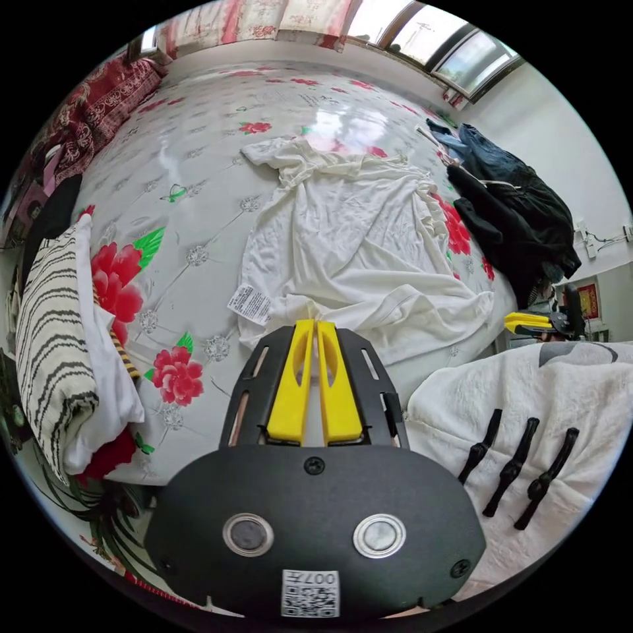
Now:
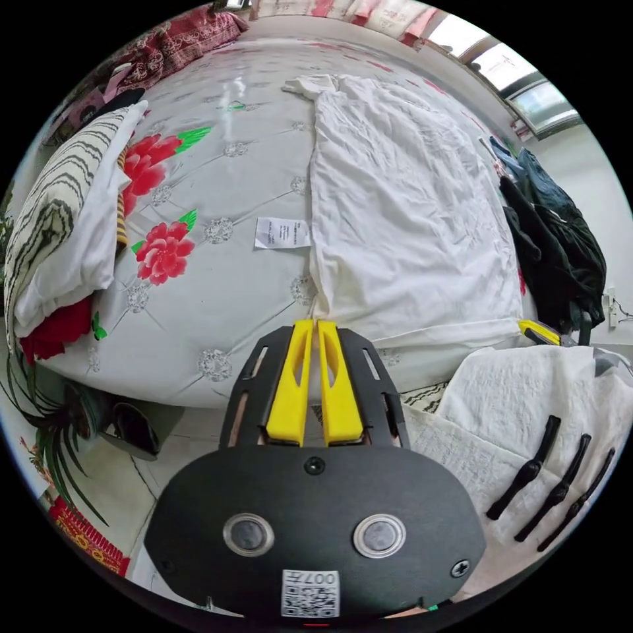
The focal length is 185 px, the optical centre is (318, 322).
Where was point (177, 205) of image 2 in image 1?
[168, 330]
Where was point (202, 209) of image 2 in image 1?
[193, 330]
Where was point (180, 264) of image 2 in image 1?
[197, 384]
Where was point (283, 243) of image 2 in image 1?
hidden
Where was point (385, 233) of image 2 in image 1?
[352, 297]
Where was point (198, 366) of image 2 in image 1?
hidden
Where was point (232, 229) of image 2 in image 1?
[227, 344]
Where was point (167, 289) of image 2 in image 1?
[195, 407]
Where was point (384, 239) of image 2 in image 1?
[353, 303]
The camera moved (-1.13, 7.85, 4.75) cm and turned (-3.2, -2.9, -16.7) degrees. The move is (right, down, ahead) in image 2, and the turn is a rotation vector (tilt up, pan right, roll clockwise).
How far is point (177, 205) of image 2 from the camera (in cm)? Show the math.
In image 1: (168, 330)
Lens distortion: too large to triangulate
Depth: about 14.8 cm
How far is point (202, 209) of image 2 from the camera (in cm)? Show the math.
In image 1: (193, 330)
Lens distortion: too large to triangulate
Depth: about 15.5 cm
